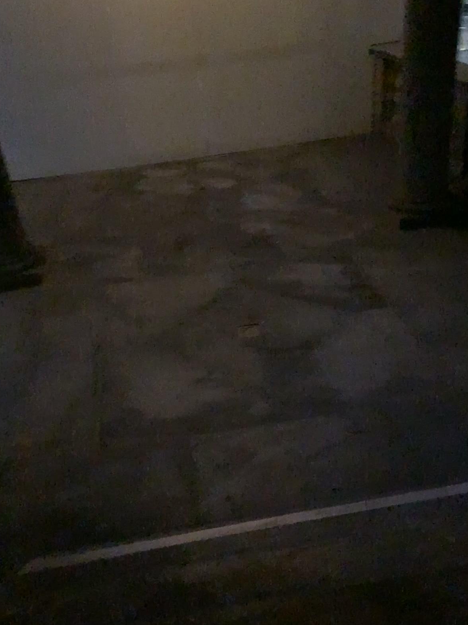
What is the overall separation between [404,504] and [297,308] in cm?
203

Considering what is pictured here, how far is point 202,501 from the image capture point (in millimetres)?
2904

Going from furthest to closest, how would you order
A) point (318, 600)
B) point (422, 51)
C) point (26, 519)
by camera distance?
1. point (422, 51)
2. point (26, 519)
3. point (318, 600)

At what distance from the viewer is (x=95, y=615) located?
2083 mm

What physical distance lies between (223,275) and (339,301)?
100cm

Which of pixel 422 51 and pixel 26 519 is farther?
pixel 422 51

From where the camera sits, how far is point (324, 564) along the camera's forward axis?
7.15 ft

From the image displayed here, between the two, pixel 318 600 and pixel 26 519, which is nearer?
pixel 318 600

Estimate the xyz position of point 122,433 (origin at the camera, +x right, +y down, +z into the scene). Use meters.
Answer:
(-0.61, 0.65, 3.41)

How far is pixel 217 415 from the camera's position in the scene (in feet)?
11.4

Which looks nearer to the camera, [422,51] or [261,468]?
[261,468]

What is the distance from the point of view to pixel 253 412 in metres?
3.46

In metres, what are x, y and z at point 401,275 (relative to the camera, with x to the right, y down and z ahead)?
(1.24, -0.27, 4.66)

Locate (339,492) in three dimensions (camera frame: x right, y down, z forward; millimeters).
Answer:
(475, 812, 2836)

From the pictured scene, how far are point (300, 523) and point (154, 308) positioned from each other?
93.5 inches

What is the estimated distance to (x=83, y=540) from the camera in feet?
8.83

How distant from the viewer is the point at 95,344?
422 cm

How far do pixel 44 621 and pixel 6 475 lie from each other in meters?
1.27

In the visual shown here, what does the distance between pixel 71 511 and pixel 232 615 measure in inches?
51.0

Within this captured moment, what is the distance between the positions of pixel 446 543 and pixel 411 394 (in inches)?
52.6

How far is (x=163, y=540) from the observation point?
8.07 ft

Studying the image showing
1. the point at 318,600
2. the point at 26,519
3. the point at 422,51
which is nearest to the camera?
the point at 318,600

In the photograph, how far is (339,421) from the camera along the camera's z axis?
3326 millimetres
